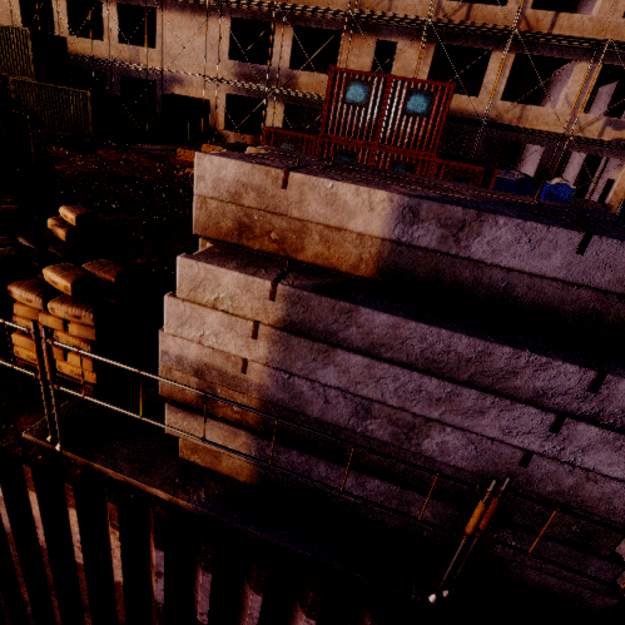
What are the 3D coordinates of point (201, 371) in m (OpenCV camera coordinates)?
(-1.03, 0.54, 3.67)

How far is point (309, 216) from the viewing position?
3443mm

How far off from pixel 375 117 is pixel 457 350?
1559cm

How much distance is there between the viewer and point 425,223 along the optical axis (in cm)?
320

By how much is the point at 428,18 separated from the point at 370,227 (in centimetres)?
2162

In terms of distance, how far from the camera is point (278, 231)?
3.60 m

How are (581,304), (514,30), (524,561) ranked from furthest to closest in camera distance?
1. (514,30)
2. (524,561)
3. (581,304)

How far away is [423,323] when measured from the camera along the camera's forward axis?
291 cm

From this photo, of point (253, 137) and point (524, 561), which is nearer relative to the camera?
point (524, 561)

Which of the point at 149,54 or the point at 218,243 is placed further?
the point at 149,54

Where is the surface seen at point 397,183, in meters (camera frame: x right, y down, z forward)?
(0.80, -1.21, 3.75)

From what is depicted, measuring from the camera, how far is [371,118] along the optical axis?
16179 mm

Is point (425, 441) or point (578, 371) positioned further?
point (425, 441)

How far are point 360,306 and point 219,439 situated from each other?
1.98 m

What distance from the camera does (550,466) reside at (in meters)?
3.03

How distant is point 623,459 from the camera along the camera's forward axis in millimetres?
2841

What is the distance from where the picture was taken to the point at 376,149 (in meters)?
16.5

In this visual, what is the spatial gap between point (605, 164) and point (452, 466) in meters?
28.5

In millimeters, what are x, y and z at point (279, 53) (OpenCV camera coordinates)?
(-1908, -15143, 23110)

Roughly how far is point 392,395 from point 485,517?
110cm

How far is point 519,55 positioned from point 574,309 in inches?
1063

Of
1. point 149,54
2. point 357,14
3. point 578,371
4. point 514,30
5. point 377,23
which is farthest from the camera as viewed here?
point 149,54

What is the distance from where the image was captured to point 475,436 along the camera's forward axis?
10.2 feet
